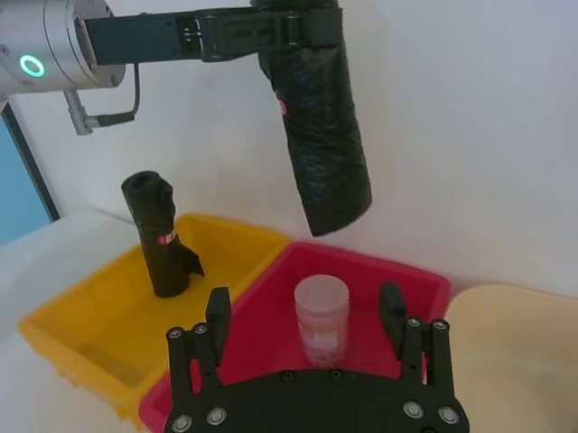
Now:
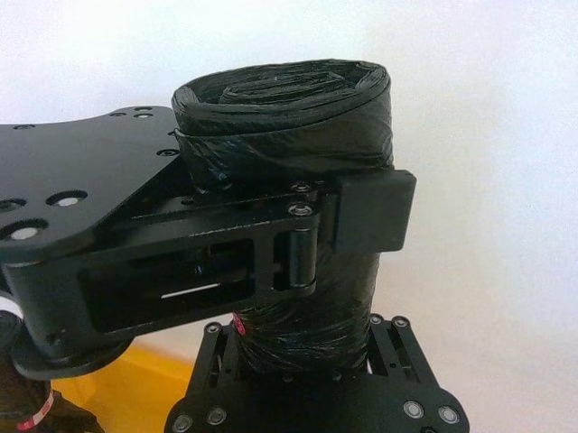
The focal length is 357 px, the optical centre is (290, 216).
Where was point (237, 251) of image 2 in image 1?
[271, 27]
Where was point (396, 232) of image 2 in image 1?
[334, 27]
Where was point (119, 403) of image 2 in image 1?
[212, 259]
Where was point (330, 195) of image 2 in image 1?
[306, 10]
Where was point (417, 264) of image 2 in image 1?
[403, 120]
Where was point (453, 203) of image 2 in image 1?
[421, 70]
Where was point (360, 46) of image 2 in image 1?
out of view
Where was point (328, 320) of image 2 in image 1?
[313, 80]
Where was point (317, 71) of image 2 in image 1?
out of view
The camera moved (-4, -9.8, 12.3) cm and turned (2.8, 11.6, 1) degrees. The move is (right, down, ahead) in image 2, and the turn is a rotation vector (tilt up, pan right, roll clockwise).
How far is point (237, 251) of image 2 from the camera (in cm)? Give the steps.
In image 1: (271, 27)
Lens distortion: small
With the camera's turn undone = (271, 27) rotated by (-2.8, -11.6, -1) degrees = (195, 44)
Parallax in y = 44 − 251 = -207 px
Pixels from centre = 44 − 216 = -172 px
Depth = (focal length × move down − pixels from centre × move ahead) / parallax = (357 × (-9.8) − (-172) × 12.3) / (-207) = (-3498.6 − (-2115.6)) / (-207) = -1383 / (-207) = 6.7 cm
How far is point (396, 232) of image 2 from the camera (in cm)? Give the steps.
In image 1: (334, 27)
Lens distortion: small
With the camera's turn undone = (334, 27) rotated by (-2.8, -11.6, -1) degrees = (258, 49)
Parallax in y = 49 − 232 = -183 px
Pixels from centre = 49 − 216 = -167 px
Depth = (focal length × move down − pixels from centre × move ahead) / parallax = (357 × (-9.8) − (-167) × 12.3) / (-183) = (-3498.6 − (-2054.1)) / (-183) = -1444.5 / (-183) = 7.9 cm
